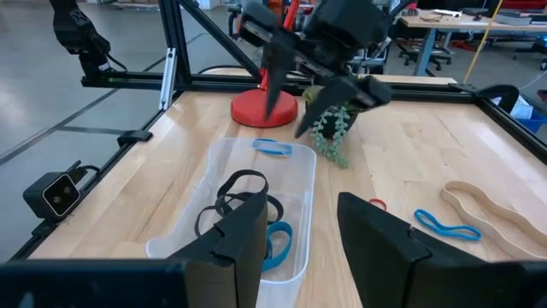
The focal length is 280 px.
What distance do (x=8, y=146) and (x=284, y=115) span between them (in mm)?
2326

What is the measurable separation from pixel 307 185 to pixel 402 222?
0.341 metres

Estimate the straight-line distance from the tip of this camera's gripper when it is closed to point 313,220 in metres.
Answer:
0.267

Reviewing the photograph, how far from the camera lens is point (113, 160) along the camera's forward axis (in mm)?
464

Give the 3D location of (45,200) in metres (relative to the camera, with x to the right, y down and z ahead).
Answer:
(-0.278, 0.054, 0.333)

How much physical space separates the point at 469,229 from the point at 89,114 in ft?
9.033

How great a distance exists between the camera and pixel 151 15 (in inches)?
203.88

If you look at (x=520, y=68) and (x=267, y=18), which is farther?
(x=520, y=68)

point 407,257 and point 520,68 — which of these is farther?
point 520,68

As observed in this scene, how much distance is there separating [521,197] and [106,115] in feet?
8.770

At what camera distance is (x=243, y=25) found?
29.5 cm

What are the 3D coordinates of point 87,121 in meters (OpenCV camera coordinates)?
(-1.531, -0.289, 2.251)

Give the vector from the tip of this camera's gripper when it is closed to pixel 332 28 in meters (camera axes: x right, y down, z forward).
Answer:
(0.046, -0.141, 0.157)

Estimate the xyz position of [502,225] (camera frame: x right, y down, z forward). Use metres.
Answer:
(0.296, 0.090, 0.357)

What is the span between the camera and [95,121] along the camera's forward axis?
2240 millimetres

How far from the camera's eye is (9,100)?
2.542 metres

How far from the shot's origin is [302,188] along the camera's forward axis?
0.412m

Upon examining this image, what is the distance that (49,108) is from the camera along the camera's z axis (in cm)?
243.0

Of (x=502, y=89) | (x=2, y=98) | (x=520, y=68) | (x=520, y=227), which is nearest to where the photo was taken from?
(x=520, y=227)

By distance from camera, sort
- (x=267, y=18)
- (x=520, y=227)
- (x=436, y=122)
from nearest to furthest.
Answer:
(x=267, y=18) < (x=520, y=227) < (x=436, y=122)

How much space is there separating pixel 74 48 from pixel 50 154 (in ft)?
5.244

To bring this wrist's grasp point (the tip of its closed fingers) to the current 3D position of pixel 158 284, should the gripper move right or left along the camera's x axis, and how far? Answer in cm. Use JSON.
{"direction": "left", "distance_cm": 2.6}

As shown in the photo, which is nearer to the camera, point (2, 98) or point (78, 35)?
point (78, 35)

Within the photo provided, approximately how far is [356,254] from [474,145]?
0.548 meters

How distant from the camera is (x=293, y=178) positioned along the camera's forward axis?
431 millimetres

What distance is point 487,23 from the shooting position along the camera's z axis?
1940 millimetres

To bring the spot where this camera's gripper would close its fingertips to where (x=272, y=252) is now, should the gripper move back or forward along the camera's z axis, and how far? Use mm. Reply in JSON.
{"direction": "forward", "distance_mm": 211}
